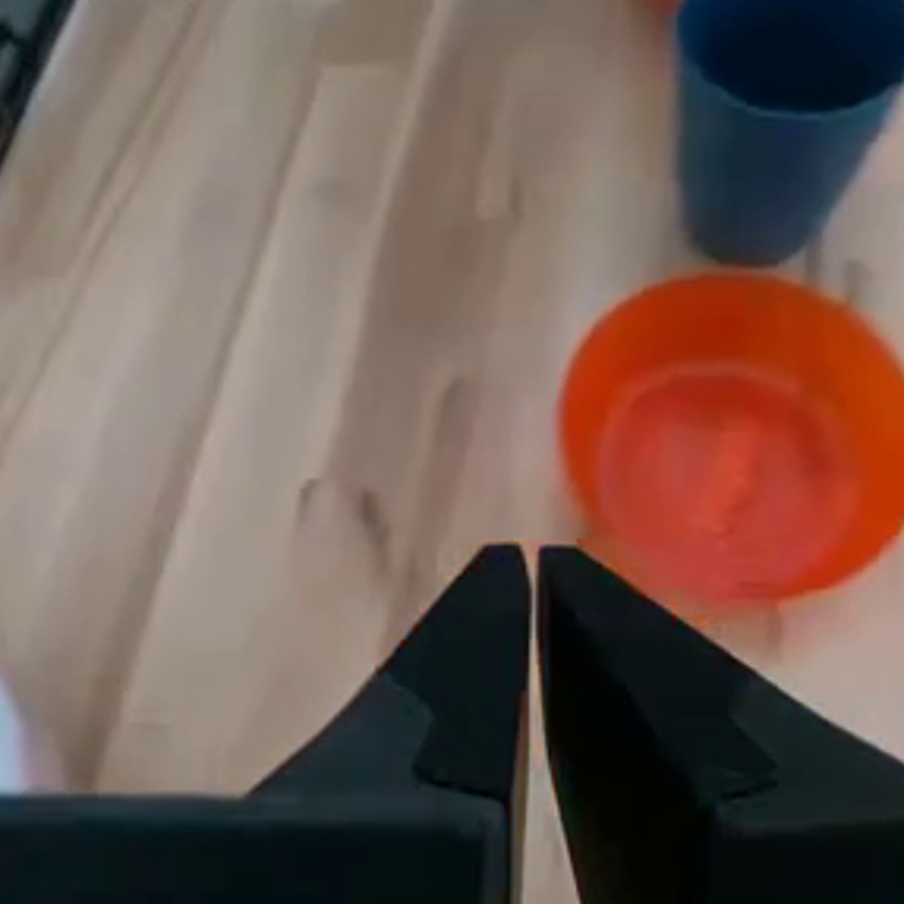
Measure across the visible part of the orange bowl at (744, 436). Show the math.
True span ≈ 11.2 cm
Edge pixels: (743, 275), (743, 600)
Apparent span = 600 - 275 = 325 px
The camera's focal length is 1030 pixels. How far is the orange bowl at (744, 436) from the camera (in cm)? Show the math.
Depth = focal length * true span / apparent span = 1030 * 11.2 / 325 = 35.5 cm
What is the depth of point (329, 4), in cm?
50.0
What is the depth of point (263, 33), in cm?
49.6
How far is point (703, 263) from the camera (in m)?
0.413
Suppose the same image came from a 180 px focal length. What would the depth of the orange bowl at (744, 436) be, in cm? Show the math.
Depth = focal length * true span / apparent span = 180 * 11.2 / 325 = 6.2 cm
